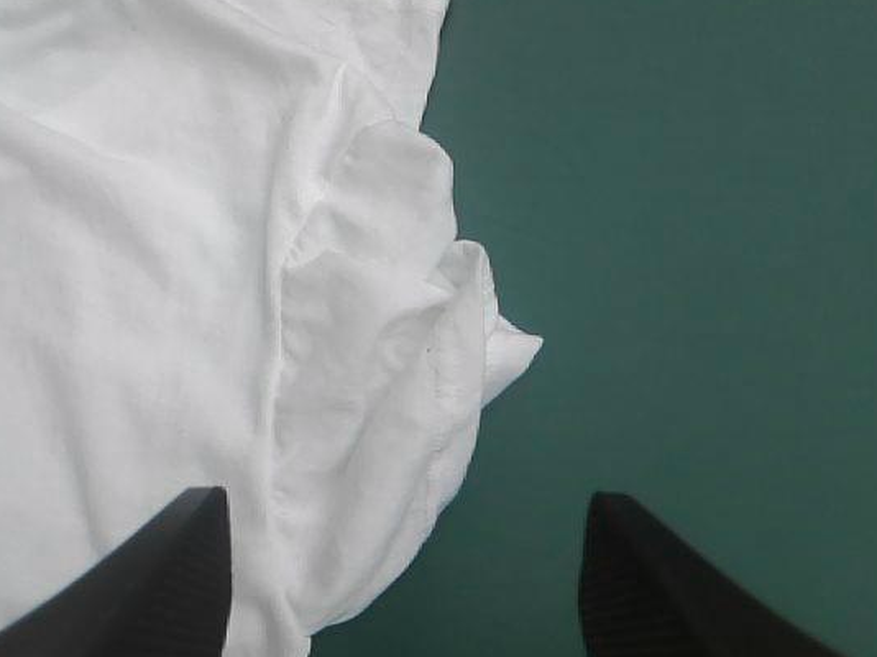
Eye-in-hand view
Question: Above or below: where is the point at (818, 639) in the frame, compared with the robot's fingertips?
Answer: below

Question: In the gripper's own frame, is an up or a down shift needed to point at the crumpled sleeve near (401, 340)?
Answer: down

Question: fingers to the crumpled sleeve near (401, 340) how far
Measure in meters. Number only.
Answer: 0.20

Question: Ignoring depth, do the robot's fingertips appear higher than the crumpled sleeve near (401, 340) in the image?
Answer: no

